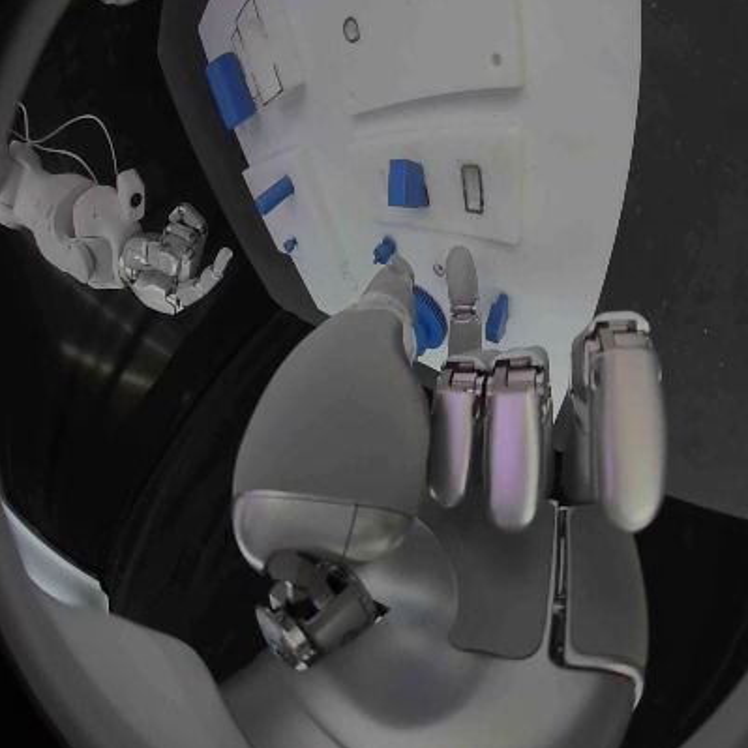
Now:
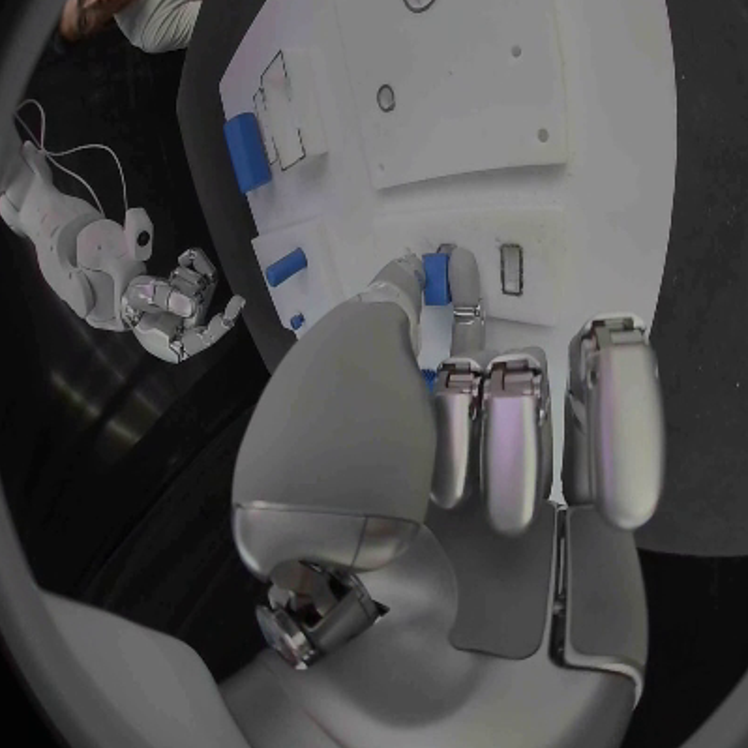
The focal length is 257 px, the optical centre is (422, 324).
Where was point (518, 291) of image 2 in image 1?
[479, 209]
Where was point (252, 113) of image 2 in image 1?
[231, 52]
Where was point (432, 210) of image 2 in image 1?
[400, 134]
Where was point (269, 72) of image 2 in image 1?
[242, 14]
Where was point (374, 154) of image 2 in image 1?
[344, 84]
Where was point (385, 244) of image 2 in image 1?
[360, 167]
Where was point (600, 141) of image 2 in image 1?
[558, 65]
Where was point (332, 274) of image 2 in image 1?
[317, 197]
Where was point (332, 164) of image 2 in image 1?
[310, 94]
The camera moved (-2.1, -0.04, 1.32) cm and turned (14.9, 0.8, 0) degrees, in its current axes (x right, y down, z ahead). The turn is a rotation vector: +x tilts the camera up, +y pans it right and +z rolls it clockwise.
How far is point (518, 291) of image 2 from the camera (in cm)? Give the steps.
Same point in image 1: (479, 209)
Lens distortion: too large to triangulate
Depth: about 13.1 cm
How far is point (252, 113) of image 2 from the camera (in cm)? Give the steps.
Same point in image 1: (231, 52)
Lens distortion: too large to triangulate
Depth: about 18.1 cm
